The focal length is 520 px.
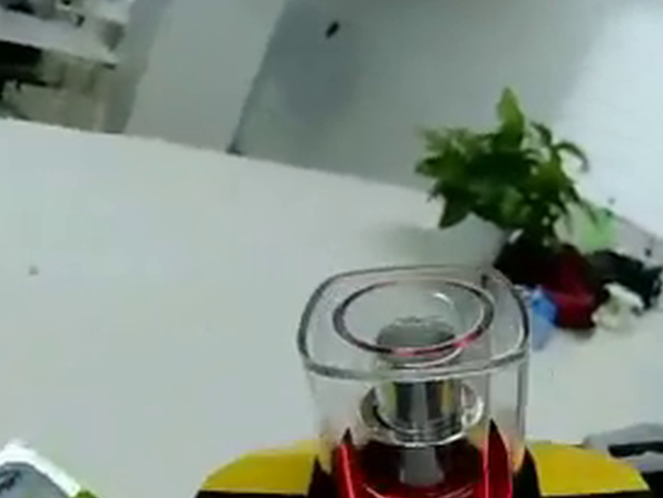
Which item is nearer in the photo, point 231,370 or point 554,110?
point 231,370

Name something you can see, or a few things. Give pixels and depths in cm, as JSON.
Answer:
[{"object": "skincare bottle", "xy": [414, 470], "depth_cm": 8.0}, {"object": "potted plant", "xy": [513, 185], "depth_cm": 94.4}]

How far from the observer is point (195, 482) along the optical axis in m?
0.351

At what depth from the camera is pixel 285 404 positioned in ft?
1.569

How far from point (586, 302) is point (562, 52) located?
1.762 meters

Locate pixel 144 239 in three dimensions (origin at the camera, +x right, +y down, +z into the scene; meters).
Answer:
(-0.258, -0.011, 0.673)

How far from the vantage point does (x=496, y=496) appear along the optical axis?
8.2 centimetres

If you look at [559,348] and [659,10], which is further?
[659,10]

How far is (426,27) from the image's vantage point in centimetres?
270.0

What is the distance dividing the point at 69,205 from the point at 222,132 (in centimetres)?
245.2

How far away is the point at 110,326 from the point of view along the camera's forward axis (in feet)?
1.576

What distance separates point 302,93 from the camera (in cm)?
333.4

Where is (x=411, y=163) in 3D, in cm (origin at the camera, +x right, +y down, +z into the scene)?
(43.9, -46.8, 278.2)

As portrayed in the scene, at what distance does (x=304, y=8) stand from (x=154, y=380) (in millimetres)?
3423

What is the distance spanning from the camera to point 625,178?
2.007m

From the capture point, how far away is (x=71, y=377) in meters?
0.395

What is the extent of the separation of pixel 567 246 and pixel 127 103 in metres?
2.397
